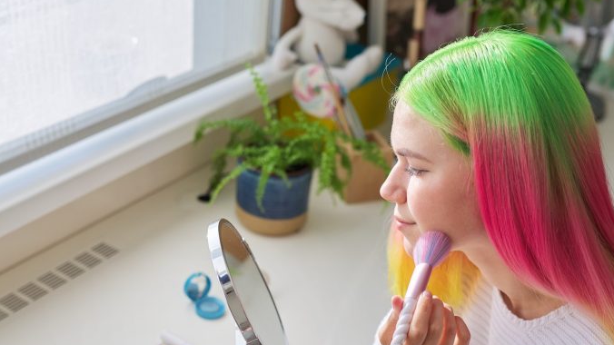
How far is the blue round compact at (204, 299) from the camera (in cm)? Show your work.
Opposite edges: (192, 273), (217, 319)
True size ≈ 8.2 cm
Size in the image = √((217 − 192)² + (319 − 273)²) = 52 px
Focal length ≈ 870 px
Distance from the camera = focal length × true size ÷ size in the image = 870 × 8.2 ÷ 52 = 137.2 cm
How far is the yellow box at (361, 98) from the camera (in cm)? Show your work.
Opposite edges: (277, 108), (398, 80)
True size ≈ 27.0 cm
Size in the image = √((398 − 277)² + (108 − 80)²) = 124 px
Distance from the camera = focal length × true size ÷ size in the image = 870 × 27.0 ÷ 124 = 189.4 cm
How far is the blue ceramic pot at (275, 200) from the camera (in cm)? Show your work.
Opposite edges: (235, 202), (309, 202)
True size ≈ 13.0 cm
Size in the image = 309 − 235 = 74 px
Distance from the camera = focal length × true size ÷ size in the image = 870 × 13.0 ÷ 74 = 152.8 cm
